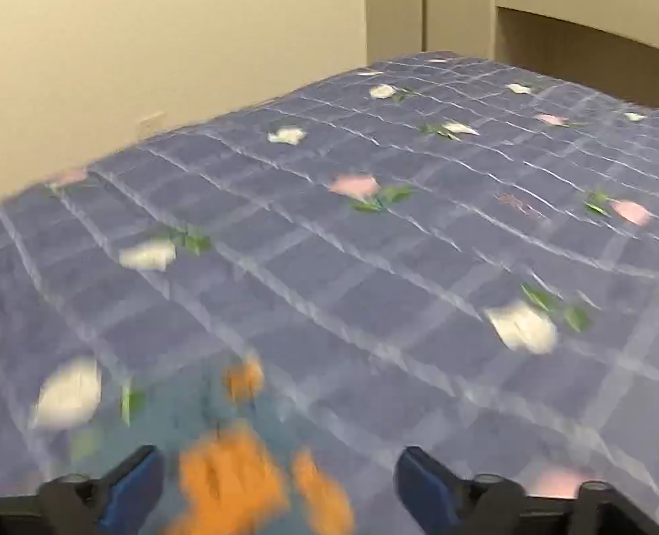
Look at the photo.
[request] does pixel (347, 230) exceed 80 cm in distance from the camera
Return JSON.
[reply] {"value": false}
[request] Estimate the camera's range to pixel (58, 503). [cm] Return JSON.
[reply] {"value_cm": 7.0}
[request] Pixel (296, 43) or pixel (23, 90), farther from camera? Return JSON.
[reply] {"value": "pixel (296, 43)"}
